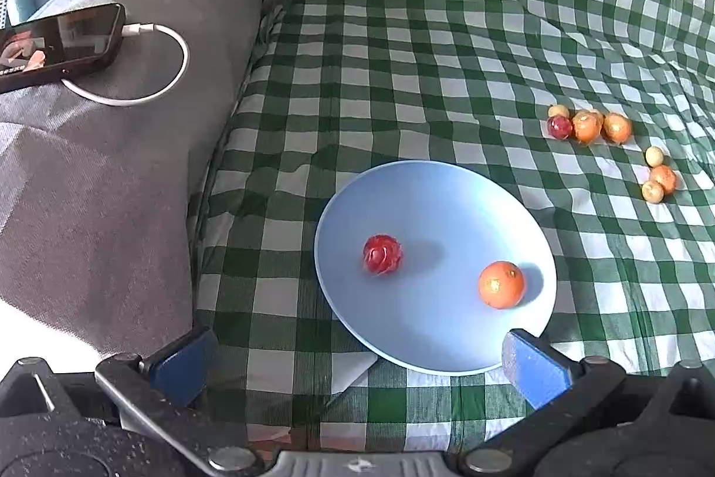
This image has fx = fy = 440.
(1) With left and right reversed by mistake, which of the phone or the orange seen at [501, 284] would be picked as 'the one on the right'?
Solution: the phone
(2) Scanning the picture right to left like Arabic text, which would you reach first, the phone or the red fruit seen at [383, 254]?
Solution: the red fruit
(3) Which direction, left or right, would you tug the grey cushion seen at [82, 163] to get it nearer the middle of the image?
Solution: right
(4) To stretch a string straight from the camera to one object, which needs the longer string, the phone or the orange seen at [501, 284]?
Solution: the orange
(5) Which direction would be a mistaken instruction for sliding from the red fruit seen at [383, 254] over to the orange seen at [501, 284] in this image, left or right?
Solution: left
